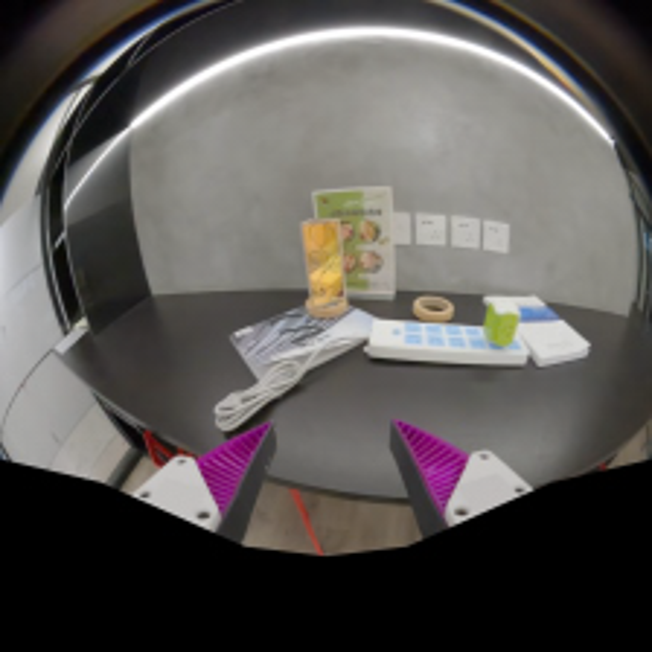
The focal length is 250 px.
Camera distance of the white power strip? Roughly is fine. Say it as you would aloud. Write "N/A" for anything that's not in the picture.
Seventeen inches
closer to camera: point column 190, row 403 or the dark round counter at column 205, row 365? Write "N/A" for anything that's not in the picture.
Point column 190, row 403
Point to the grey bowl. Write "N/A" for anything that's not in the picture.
N/A
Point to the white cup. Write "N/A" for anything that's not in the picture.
N/A
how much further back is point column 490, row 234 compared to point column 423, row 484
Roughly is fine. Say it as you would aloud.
Nineteen inches
